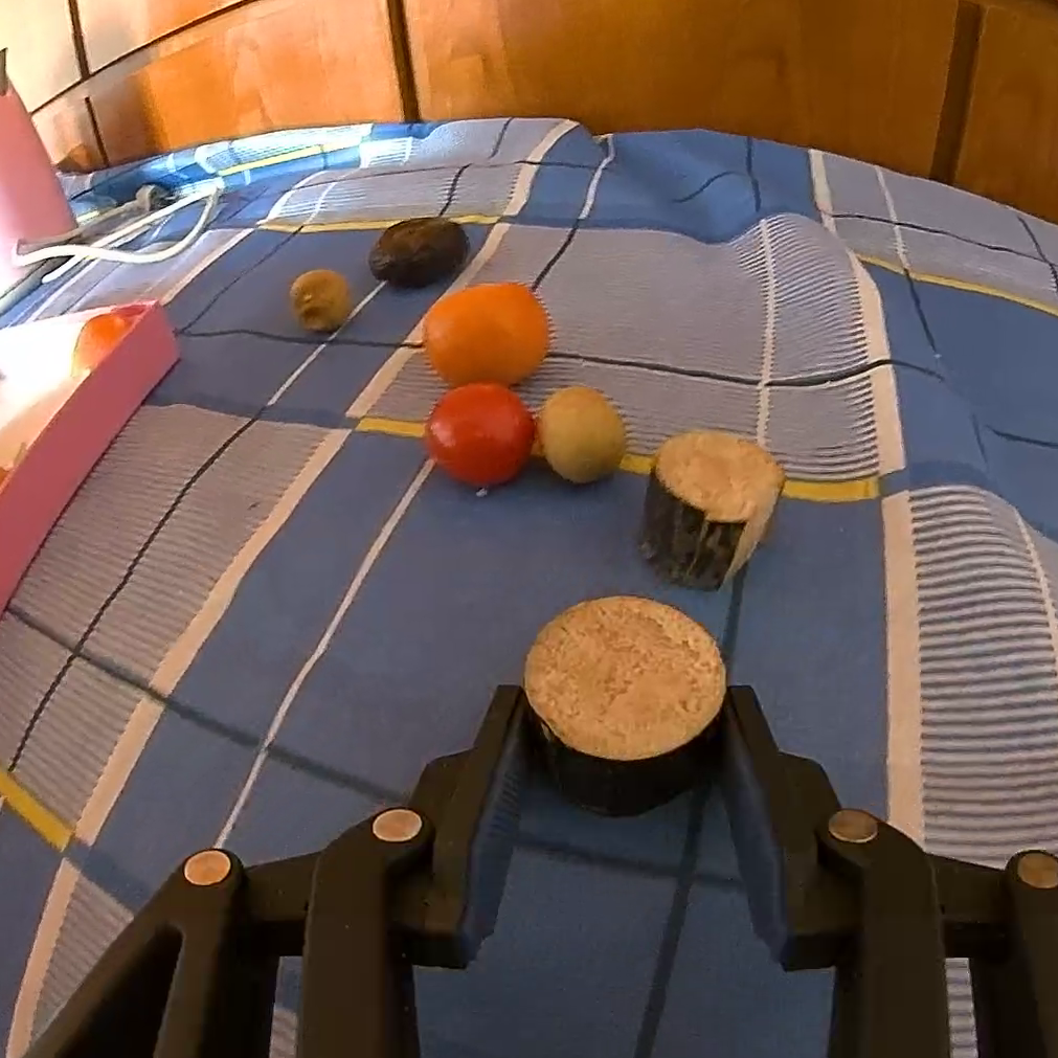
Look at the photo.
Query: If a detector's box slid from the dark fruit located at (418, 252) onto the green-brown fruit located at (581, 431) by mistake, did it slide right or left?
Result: right
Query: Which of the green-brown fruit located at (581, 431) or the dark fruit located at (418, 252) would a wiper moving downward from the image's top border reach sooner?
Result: the dark fruit
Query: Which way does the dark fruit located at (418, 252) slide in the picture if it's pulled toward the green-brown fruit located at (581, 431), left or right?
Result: right
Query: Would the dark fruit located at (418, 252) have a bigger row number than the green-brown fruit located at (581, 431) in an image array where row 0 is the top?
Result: no
